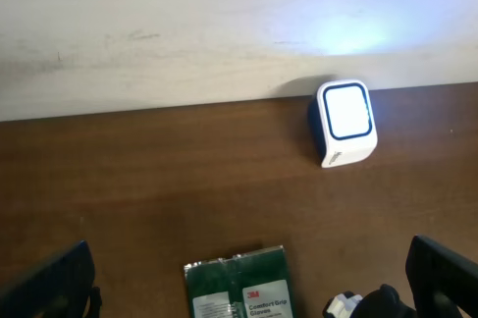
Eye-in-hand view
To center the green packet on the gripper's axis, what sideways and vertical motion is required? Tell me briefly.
About 2.0 cm left and 29.7 cm down.
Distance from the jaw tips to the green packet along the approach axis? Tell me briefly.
Approx. 23.6 cm.
